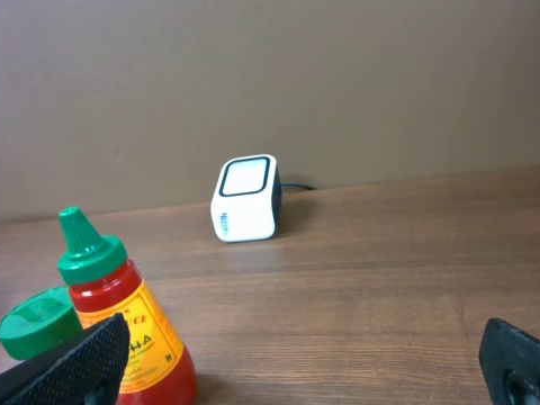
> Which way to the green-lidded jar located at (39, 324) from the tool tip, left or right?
left
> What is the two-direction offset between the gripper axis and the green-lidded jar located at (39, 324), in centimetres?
left 21.6 centimetres, then down 14.2 centimetres
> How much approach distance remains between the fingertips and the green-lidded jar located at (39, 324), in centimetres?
15.2 centimetres
